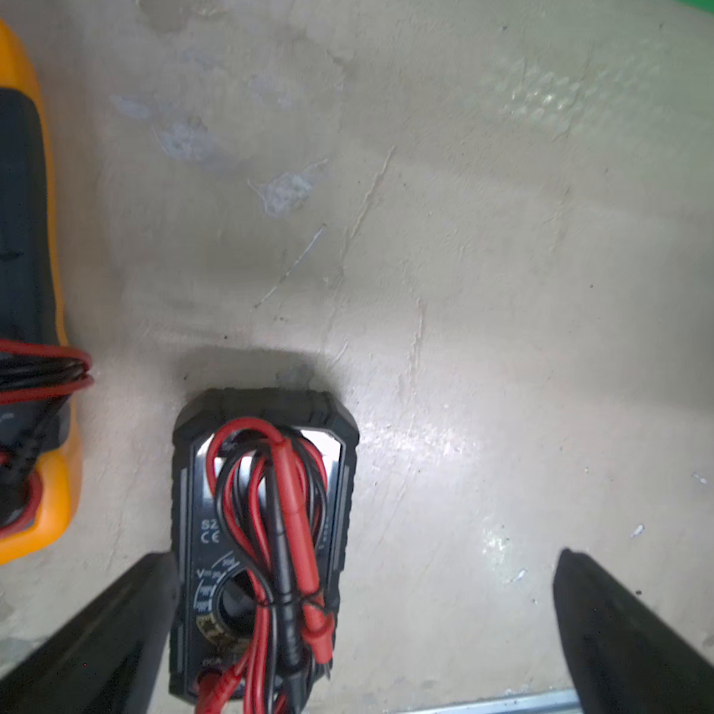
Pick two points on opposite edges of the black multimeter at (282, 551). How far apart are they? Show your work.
Physical size ≈ 6.2 cm
Opposite edges: (174, 550), (345, 552)
Size in pixels = √((345 − 174)² + (552 − 550)²) = 171 px
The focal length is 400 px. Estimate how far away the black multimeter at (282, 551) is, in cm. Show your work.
Depth = focal length × physical size / size in pixels = 400 × 6.2 / 171 = 14.5 cm
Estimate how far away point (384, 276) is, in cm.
16.3
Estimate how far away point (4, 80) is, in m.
0.10
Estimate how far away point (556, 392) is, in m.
0.20
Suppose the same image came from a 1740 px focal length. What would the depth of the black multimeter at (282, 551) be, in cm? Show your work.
Depth = focal length × physical size / size in pixels = 1740 × 6.2 / 171 = 63.1 cm
